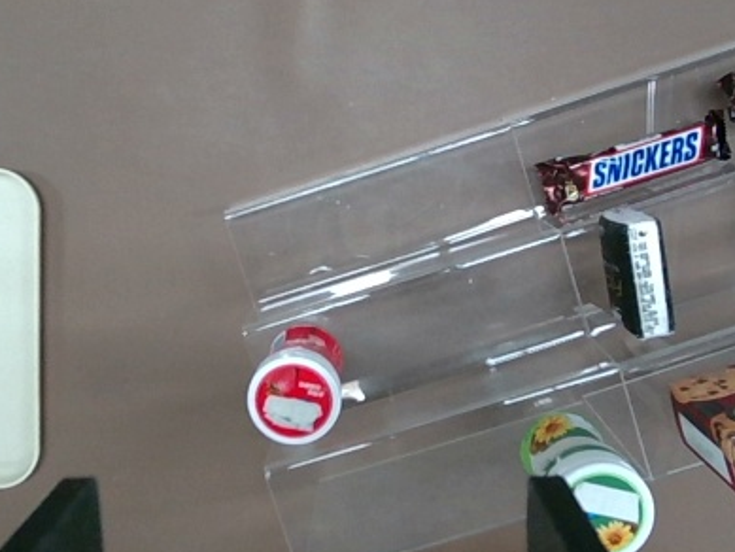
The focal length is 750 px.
What is the distance between the camera and the surface at [231, 276]? Tell me briefly.
Somewhere near 23 in.

How far is the surface at [87, 380] from me, looking through this camera? Tell me briefly.
24 in from the camera.

Can you tell me whether the surface at [734, 477] or the surface at [316, 500] is closer to the camera? Tell me briefly.
The surface at [734, 477].

The surface at [63, 6] — depth? Answer in a sentence.
It's roughly 22 in from the lens.

